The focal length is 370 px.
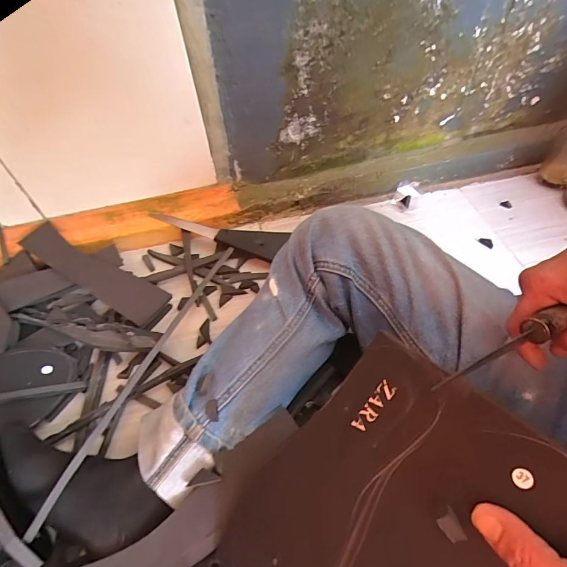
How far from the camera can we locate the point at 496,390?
0.343m

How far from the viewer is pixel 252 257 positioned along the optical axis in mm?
619

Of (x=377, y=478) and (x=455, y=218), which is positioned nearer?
(x=377, y=478)

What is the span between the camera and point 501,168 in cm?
73.2

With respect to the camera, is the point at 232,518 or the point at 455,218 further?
the point at 455,218

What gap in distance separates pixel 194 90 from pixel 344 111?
24.9 cm

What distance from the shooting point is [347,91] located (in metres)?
0.597

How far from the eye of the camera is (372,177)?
68.9 cm

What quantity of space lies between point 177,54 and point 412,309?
0.447 metres

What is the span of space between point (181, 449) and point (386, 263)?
0.287 m

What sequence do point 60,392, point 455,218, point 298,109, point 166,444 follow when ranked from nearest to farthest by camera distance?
1. point 166,444
2. point 60,392
3. point 298,109
4. point 455,218

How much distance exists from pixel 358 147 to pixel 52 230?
55.1 cm

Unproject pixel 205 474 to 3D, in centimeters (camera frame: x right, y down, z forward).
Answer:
(-7.8, 19.3, 37.2)

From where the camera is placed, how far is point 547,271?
284 mm

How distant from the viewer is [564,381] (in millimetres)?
340

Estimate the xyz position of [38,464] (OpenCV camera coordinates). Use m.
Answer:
(-0.250, 0.184, 0.376)

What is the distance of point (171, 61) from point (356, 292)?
1.311 feet

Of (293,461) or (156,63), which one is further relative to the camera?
(156,63)

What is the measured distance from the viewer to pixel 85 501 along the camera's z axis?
36.4 cm

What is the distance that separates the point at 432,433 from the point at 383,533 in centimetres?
8.0

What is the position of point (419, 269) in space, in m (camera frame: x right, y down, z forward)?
(0.144, -0.015, 0.389)

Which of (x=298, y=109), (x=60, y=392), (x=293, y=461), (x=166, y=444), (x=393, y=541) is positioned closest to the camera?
(x=393, y=541)

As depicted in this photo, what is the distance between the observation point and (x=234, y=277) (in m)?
0.602
